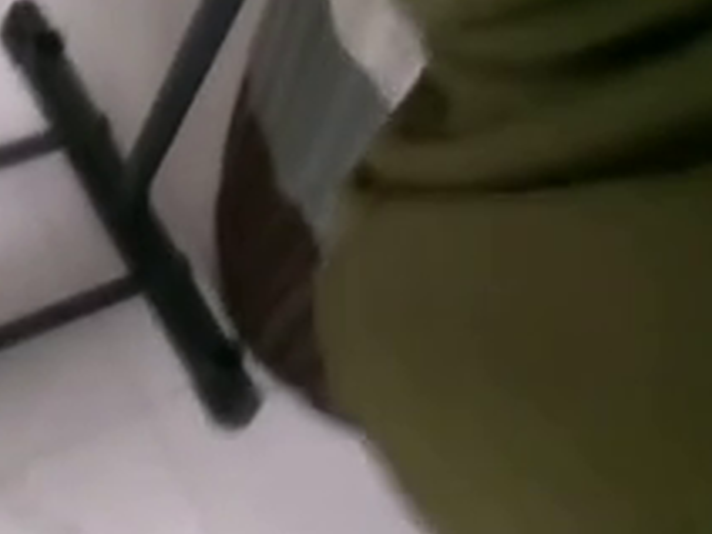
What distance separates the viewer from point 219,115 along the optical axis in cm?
94.9

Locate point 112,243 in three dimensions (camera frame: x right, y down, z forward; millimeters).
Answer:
(-204, -19, 889)

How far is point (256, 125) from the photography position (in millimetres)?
773

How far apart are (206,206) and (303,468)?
23.3 cm

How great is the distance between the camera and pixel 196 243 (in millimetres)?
914

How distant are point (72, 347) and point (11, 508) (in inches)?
5.37

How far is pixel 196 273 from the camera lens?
0.91 metres

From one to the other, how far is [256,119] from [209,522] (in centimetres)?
30.7

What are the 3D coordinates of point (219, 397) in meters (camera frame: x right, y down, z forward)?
(-0.110, 0.103, 0.854)

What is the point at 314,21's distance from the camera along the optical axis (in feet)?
2.18

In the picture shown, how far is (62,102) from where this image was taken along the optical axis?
2.963ft

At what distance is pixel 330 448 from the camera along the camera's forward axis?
2.945 feet

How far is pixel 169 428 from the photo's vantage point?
2.771 feet

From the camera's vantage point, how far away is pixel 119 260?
34.79 inches

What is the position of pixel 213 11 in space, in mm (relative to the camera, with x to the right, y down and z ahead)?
(-91, -159, 679)
